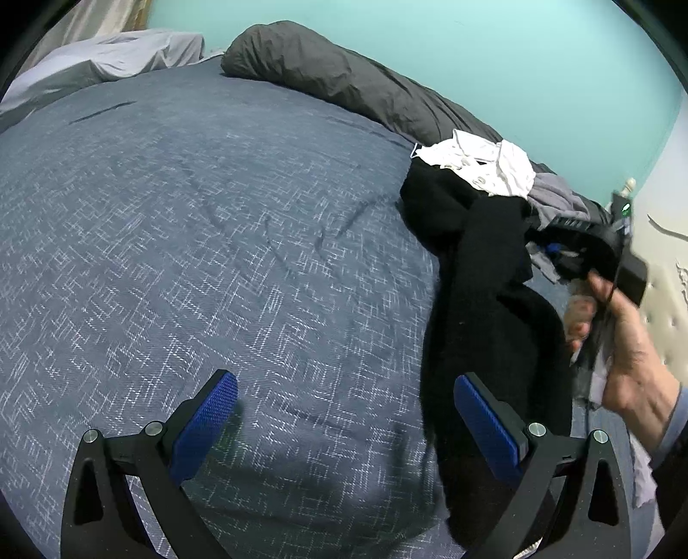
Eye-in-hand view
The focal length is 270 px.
Q: distance between the point at 428,333 and the point at 308,329?
A: 109 millimetres B: 196 millimetres
A
ok so the point at 308,329 and the point at 428,333, which one is further away from the camera in this shot
A: the point at 308,329 B: the point at 428,333
B
What distance is the point at 248,397 from the camera at?
A: 139 millimetres B: 249 millimetres
A
For this photo, is the point at 416,421 or the point at 355,143 closer to the camera?
A: the point at 355,143 B: the point at 416,421
B
Report the depth value at the point at 360,385.
A: 122 millimetres B: 242 millimetres C: 172 millimetres
C
what is distance of the point at 136,209 to the camera
A: 811 millimetres B: 373 millimetres C: 172 millimetres D: 79 millimetres
C
